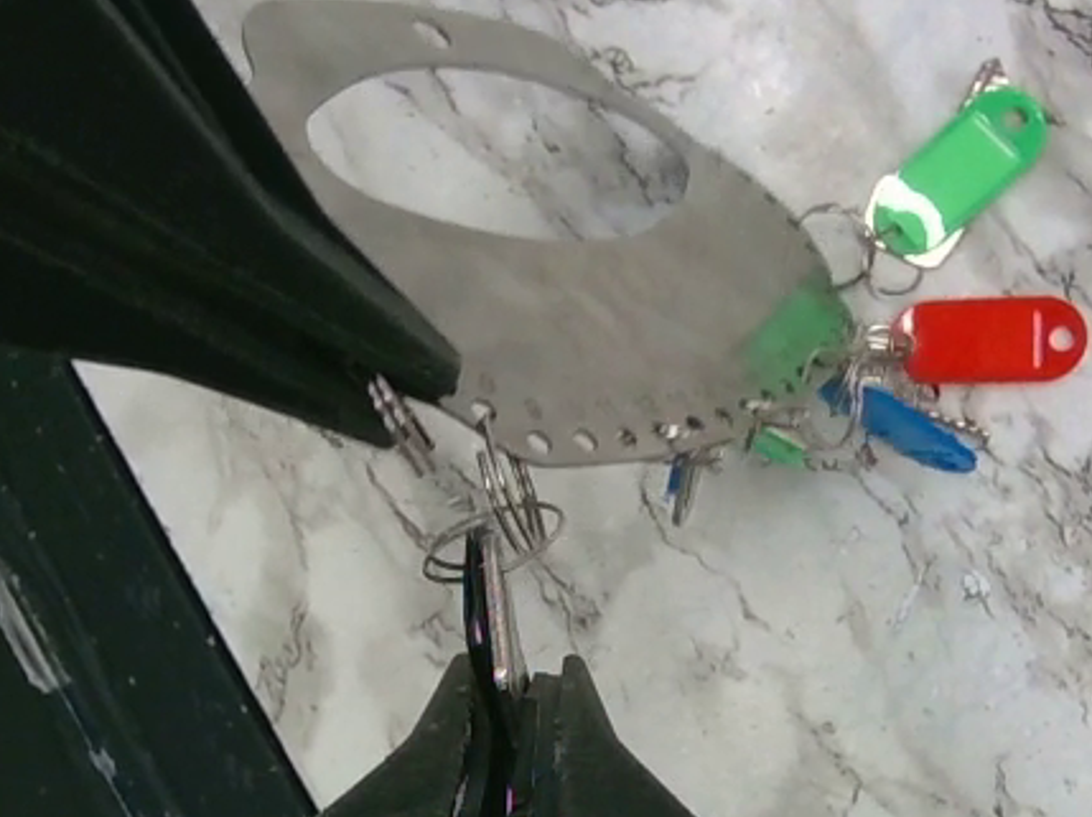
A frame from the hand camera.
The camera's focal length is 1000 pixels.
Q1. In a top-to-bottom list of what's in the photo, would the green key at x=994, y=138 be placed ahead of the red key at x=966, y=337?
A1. yes

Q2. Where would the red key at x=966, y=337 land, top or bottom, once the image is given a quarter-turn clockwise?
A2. bottom

